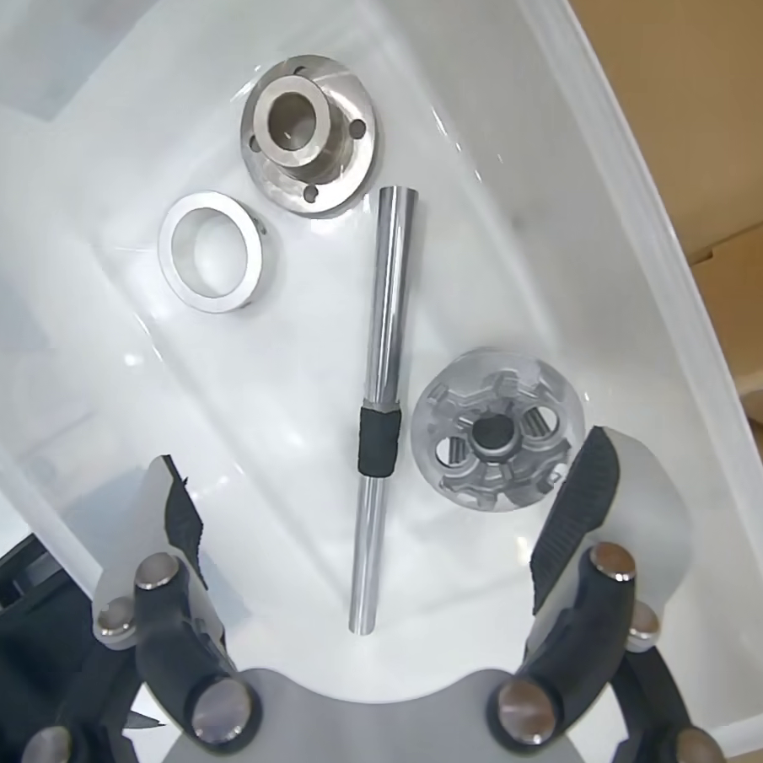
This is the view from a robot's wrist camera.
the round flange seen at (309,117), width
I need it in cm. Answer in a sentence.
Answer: In reality, the round flange seen at (309,117) is 5.7 cm wide.
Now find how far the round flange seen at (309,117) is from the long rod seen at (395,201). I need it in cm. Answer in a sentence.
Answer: The direct distance between the long rod seen at (395,201) and the round flange seen at (309,117) works out to 4.5 cm.
